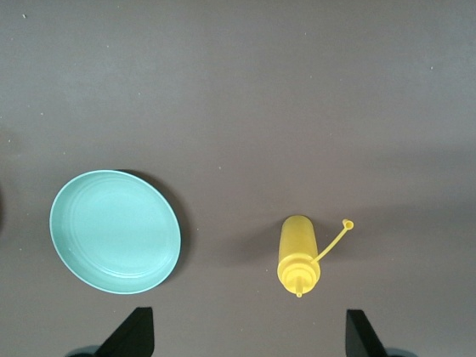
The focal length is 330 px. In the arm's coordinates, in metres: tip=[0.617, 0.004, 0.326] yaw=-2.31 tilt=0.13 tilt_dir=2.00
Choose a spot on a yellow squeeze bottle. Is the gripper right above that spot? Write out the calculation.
Yellow squeeze bottle: pixel (299, 271)
Going straight down, the gripper lands at: (276, 185)
Offset right in the image ≈ 0.030 m
Offset up in the image ≈ -0.064 m
Image right, in the arm's axes = (cos(yaw), sin(yaw)) = (cos(-2.31), sin(-2.31)) = (-0.674, -0.739)
Image up, in the arm's axes = (-sin(yaw), cos(yaw)) = (0.739, -0.674)
Move = offset right × image right + offset up × image up = 0.030 × (-0.674, -0.739) + (-0.064) × (0.739, -0.674) = (-0.068, 0.021) m
Goal = tip + move = (0.617, 0.004) + (-0.068, 0.021) = (0.549, 0.025) m
Distance to move = √((-0.068)² + 0.021²) = 0.071 m
Lined up (within 0.02 m)? 0.071 ≥ 0.02, so no
